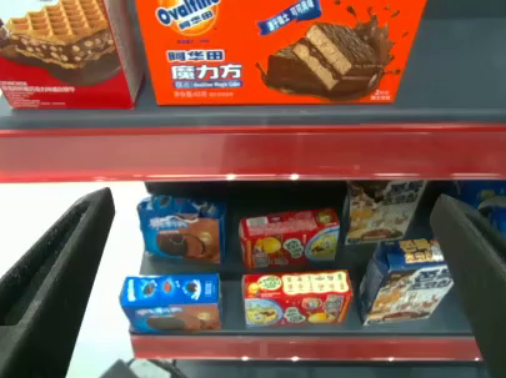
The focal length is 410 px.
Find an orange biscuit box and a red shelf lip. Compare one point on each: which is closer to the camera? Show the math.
Orange biscuit box: at (274, 51), depth ≈ 25.6 cm
Red shelf lip: at (405, 150), depth ≈ 28.2 cm
Compare the depths: 25.6 < 28.2
Closer: orange biscuit box
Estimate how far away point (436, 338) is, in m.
0.616
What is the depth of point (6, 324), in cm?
8.1
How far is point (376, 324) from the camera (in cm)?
62.2
